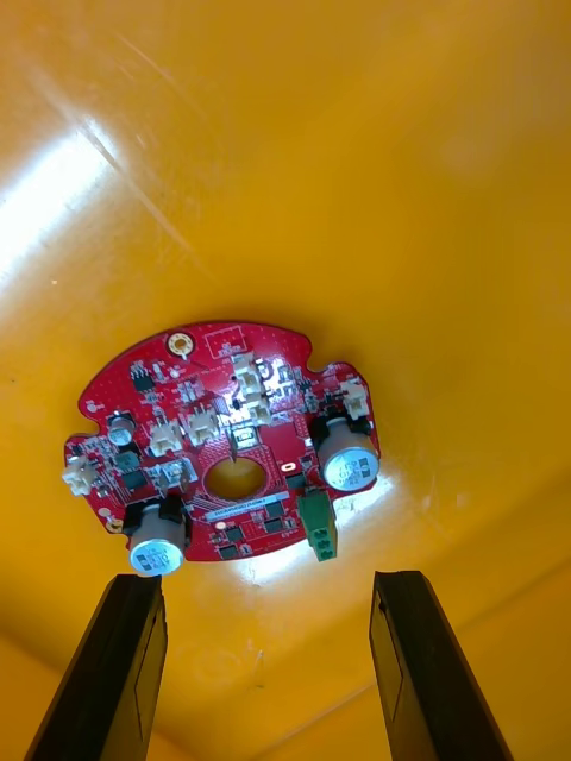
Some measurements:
Query: what is distance of the round red circuit board to the camera
(A) 24.9 inches
(B) 15.0 inches
(C) 5.5 inches
(D) 9.1 inches
Result: C
Query: Give your best guess for how wide the round red circuit board is.
(A) 3.7 inches
(B) 2.4 inches
Result: A
